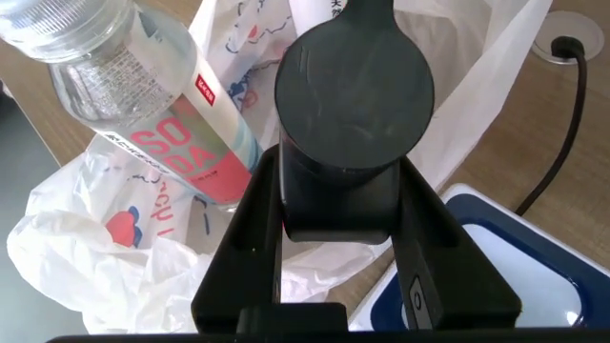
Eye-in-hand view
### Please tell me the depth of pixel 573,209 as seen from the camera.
approx. 22.1 cm

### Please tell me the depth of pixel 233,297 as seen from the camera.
approx. 7.0 cm

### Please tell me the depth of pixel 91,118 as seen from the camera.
approx. 11.6 cm

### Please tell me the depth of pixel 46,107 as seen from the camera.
approx. 33.8 cm

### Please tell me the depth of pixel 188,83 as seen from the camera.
approx. 12.4 cm

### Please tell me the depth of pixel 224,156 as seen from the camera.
approx. 16.8 cm

